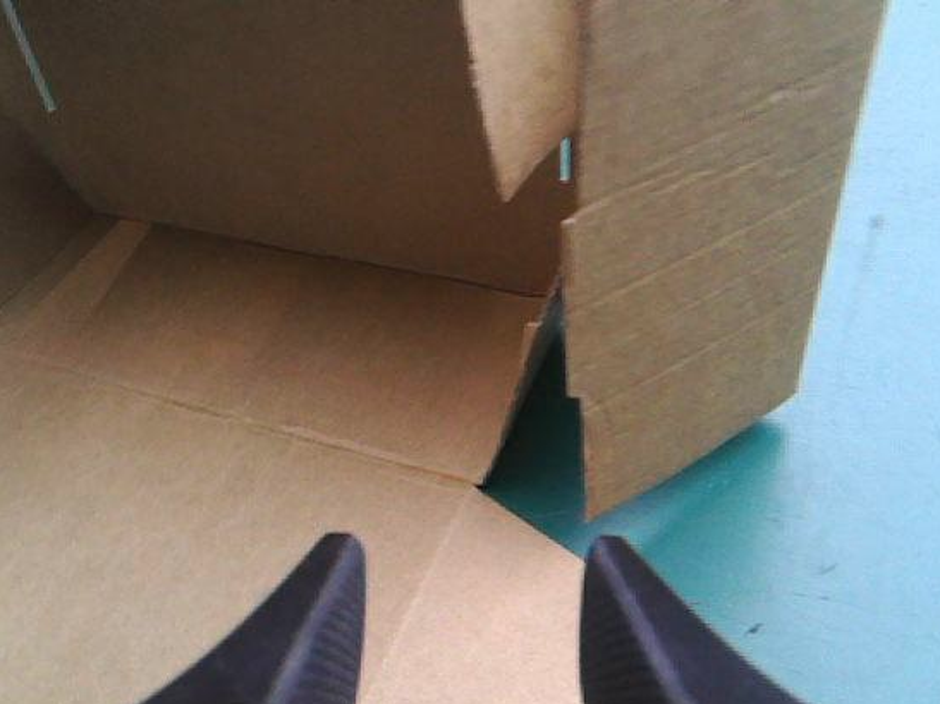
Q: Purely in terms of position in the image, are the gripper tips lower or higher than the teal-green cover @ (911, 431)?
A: lower
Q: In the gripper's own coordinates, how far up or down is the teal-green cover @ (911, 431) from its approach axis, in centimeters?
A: 5.7 centimeters down
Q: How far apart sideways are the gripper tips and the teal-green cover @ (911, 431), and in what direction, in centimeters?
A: 16.1 centimeters to the right
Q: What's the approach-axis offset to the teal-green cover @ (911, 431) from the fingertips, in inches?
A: approx. 7.1 inches
